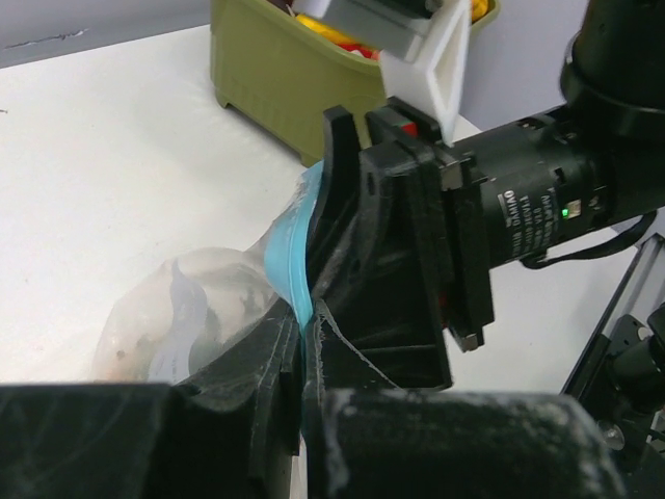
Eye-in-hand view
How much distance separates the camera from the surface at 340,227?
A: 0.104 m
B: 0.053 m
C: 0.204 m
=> C: 0.204 m
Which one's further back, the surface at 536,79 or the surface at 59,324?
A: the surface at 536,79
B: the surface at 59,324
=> A: the surface at 536,79
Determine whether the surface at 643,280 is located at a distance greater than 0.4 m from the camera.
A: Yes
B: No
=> A: Yes
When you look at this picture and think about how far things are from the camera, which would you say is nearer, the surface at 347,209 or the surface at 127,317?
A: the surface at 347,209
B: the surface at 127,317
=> A: the surface at 347,209
